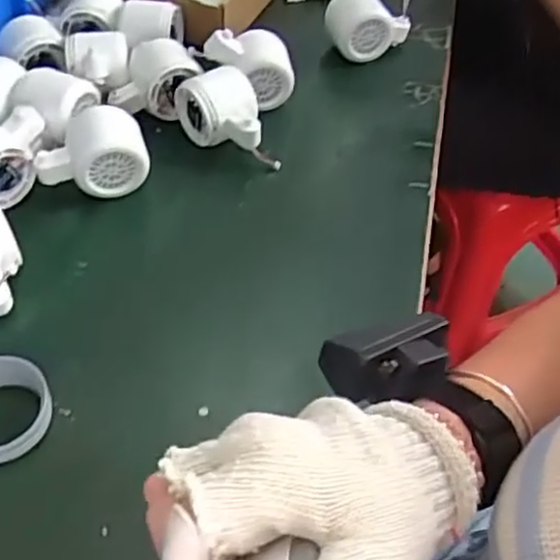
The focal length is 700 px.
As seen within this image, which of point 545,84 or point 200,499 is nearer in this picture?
point 200,499

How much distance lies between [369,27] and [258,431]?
0.523m

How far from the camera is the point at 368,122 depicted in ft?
2.169

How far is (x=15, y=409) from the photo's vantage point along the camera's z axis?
0.452 m

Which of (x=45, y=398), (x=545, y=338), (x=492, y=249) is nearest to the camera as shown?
(x=545, y=338)

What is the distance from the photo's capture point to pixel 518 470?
30.5 cm

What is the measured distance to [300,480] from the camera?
0.266 metres

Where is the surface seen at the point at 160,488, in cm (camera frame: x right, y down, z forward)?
(-4.9, 8.5, 29.1)

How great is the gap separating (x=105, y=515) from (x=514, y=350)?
0.806ft

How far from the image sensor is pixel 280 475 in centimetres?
26.5

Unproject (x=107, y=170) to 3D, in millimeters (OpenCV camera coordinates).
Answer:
(-133, -85, 539)

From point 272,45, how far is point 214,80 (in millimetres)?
72

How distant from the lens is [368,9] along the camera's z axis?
688 mm

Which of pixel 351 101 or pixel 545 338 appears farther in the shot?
pixel 351 101

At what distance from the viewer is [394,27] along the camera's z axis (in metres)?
0.718

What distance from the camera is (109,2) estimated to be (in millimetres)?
682

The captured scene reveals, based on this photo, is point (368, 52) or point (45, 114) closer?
point (45, 114)

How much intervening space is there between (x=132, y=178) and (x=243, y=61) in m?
0.152

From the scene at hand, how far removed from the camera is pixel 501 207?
1.131m

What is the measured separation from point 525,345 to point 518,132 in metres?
0.633

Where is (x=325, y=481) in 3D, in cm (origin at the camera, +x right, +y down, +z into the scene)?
(1.7, 7.5, 26.6)

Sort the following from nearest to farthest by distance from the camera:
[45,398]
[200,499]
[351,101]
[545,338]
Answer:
[200,499]
[545,338]
[45,398]
[351,101]
